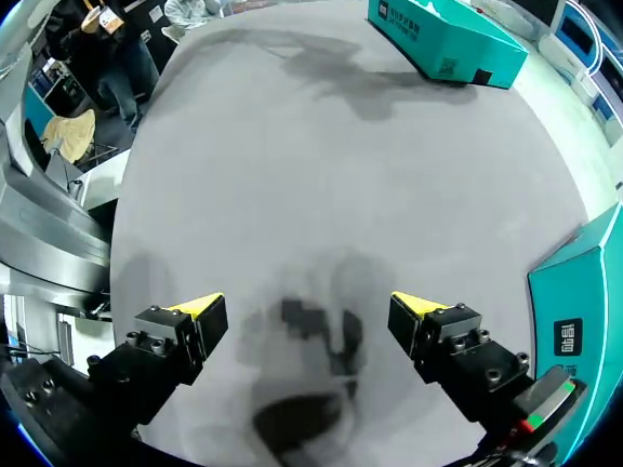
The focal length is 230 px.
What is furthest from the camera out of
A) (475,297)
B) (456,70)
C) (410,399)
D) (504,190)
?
(456,70)

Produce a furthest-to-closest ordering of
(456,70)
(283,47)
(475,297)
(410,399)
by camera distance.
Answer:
(283,47) > (456,70) > (475,297) > (410,399)

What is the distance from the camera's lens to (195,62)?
41.1 centimetres

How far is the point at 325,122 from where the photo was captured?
310mm

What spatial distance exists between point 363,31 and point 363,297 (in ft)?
2.060

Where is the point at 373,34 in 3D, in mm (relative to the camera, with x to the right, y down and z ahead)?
(168, -515, 413)

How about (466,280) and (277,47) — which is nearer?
(466,280)

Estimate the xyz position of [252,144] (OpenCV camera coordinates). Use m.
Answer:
(-0.085, -0.128, 0.306)

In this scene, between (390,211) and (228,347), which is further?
(390,211)

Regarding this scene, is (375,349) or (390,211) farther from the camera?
(390,211)

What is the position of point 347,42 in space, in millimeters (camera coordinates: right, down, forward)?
(88, -442, 394)

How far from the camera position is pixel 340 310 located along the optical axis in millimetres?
233

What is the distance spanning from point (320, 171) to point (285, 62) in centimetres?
29.2

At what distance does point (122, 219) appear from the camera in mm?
280

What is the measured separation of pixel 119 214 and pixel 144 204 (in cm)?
6.4

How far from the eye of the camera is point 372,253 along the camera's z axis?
0.818ft

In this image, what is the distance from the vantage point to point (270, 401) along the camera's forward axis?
0.664 ft

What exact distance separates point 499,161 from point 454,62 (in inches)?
8.59

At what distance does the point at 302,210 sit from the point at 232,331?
163 mm

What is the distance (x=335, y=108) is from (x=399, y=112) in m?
0.105

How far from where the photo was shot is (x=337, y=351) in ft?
0.718

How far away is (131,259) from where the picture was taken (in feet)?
0.851

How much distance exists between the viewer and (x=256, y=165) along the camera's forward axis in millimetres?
293
